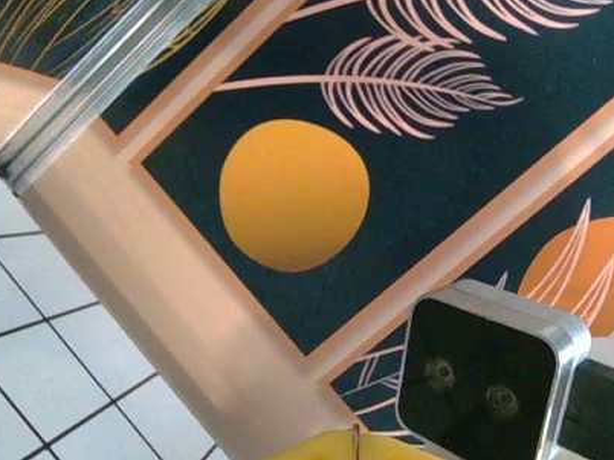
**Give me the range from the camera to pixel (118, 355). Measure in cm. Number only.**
62.9

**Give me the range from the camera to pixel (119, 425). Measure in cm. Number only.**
55.6

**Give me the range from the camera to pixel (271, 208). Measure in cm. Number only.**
71.7

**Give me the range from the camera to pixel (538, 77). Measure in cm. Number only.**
64.4

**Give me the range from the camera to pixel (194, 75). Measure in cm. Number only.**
72.4

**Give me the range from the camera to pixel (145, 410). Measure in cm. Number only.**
59.9

